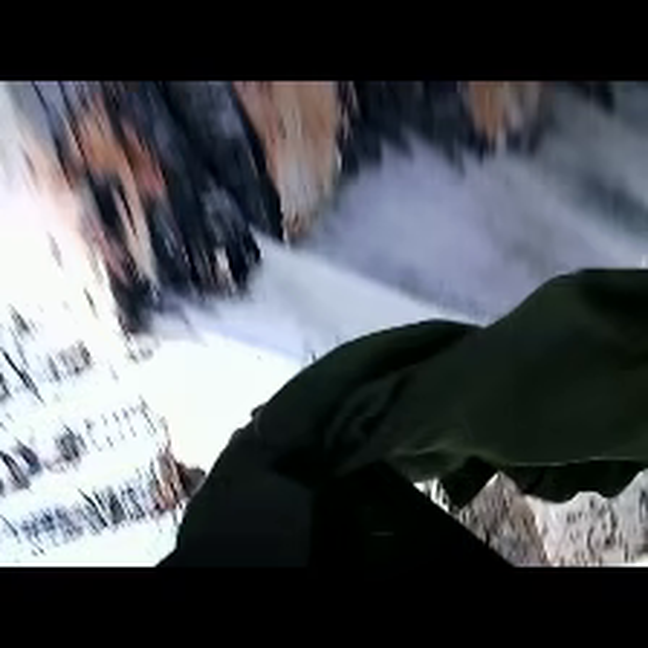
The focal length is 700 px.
1. I'd like the distance from the camera to the point at 189,412. Give it in cm. No need to be exact. Digits only.
46
